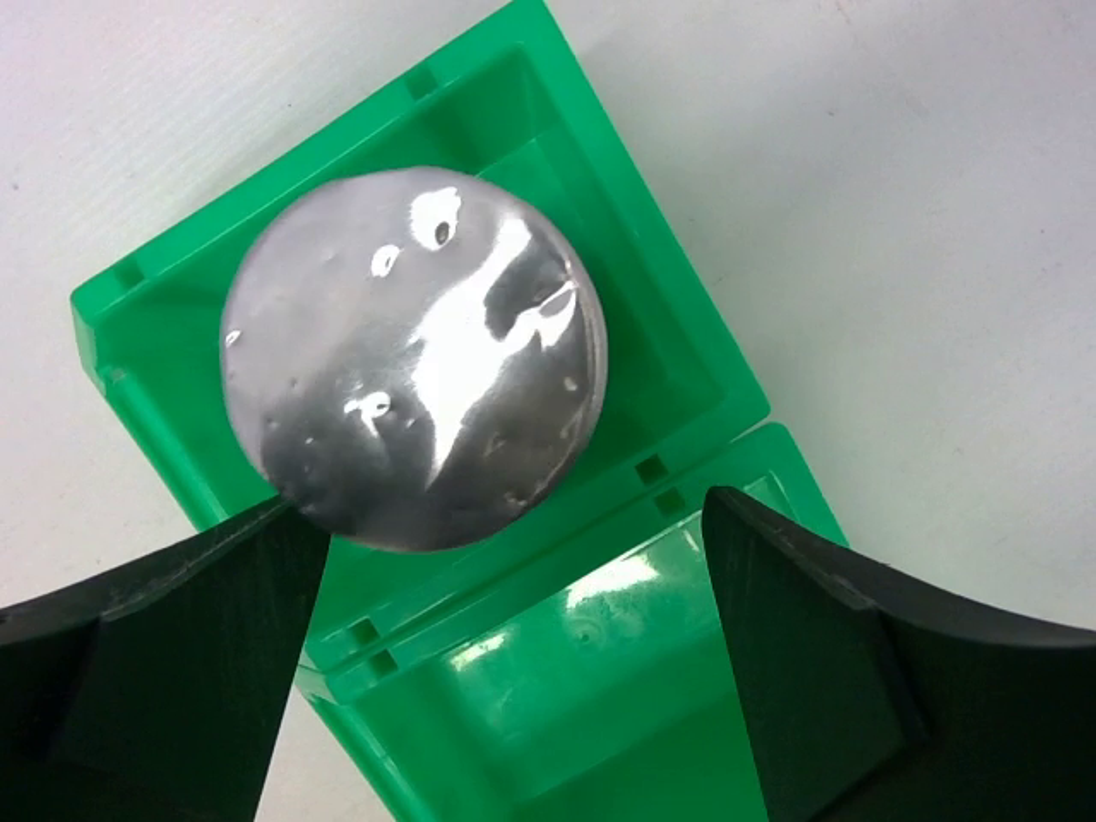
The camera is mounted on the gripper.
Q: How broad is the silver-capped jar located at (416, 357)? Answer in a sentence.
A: The silver-capped jar located at (416, 357) is roughly 6 centimeters across.
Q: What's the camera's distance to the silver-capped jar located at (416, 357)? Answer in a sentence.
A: The silver-capped jar located at (416, 357) lies at roughly 9 centimeters from the camera.
